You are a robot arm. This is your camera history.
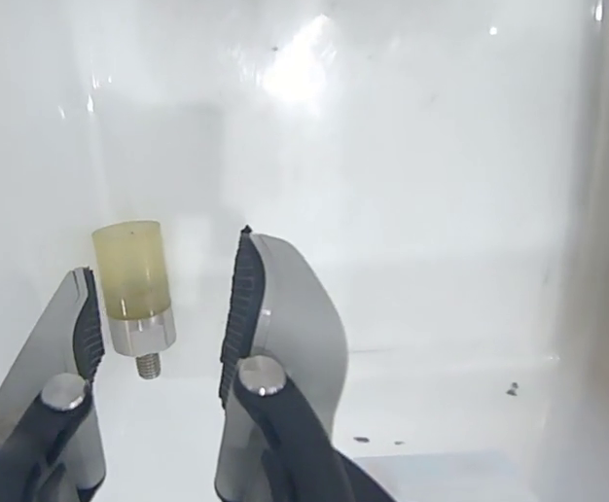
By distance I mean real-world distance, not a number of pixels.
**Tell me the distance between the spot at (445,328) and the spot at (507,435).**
Somewhere around 0.060 m.

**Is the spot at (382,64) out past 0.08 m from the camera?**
Yes.

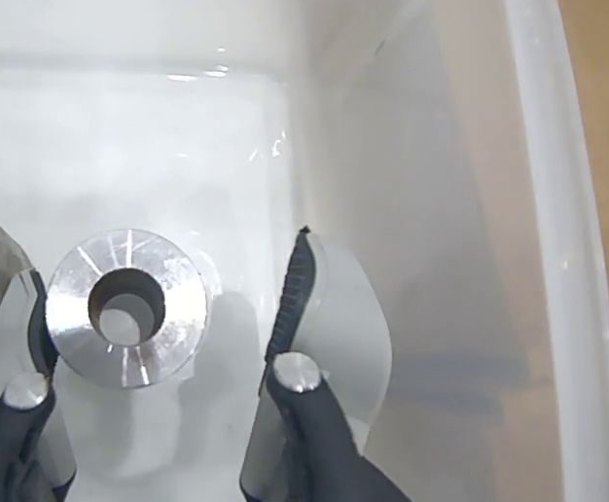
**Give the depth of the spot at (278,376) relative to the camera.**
0.090 m.

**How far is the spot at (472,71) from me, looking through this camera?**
About 0.103 m.

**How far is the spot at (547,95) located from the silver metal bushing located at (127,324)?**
My estimate is 0.098 m.

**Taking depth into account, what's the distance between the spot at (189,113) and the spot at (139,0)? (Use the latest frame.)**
Just about 0.042 m.

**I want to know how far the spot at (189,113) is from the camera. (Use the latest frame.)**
The depth is 0.172 m.

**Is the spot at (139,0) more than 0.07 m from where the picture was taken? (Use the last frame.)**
Yes.

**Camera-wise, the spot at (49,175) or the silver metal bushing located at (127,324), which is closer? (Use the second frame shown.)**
The silver metal bushing located at (127,324) is closer.

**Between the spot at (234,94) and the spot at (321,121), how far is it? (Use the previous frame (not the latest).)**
Looks like 0.032 m.

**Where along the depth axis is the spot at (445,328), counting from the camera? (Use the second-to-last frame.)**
Roughly 0.201 m from the viewpoint.

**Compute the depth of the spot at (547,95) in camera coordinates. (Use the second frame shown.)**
About 0.093 m from the camera.

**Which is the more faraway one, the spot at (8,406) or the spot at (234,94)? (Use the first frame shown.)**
Probably the spot at (234,94).

